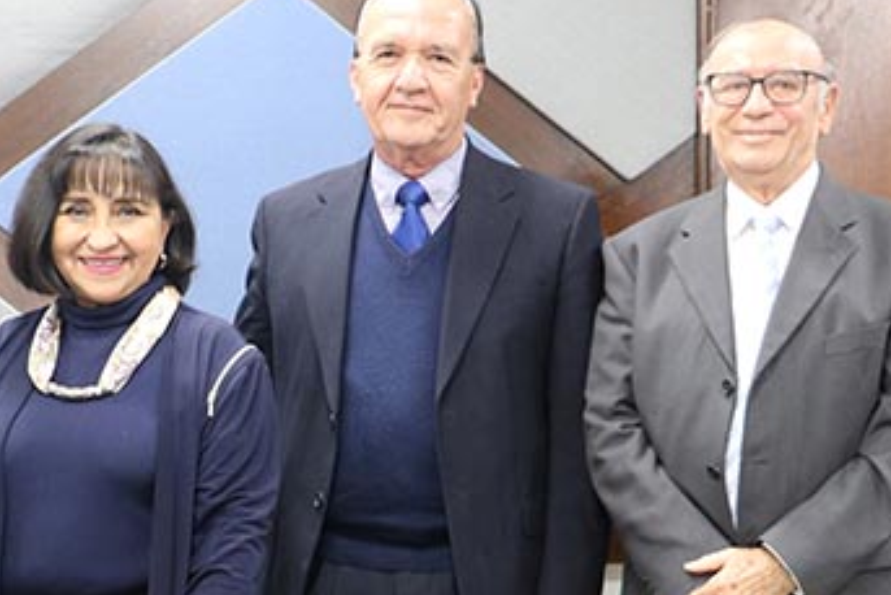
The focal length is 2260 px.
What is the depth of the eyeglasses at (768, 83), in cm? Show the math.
Edge pixels: (701, 88), (833, 81)
Real size ~ 17.0 cm
Apparent size = sqrt((833 - 701)**2 + (88 - 81)**2) = 132 px
Depth = focal length * real size / apparent size = 2260 * 17.0 / 132 = 291.1 cm
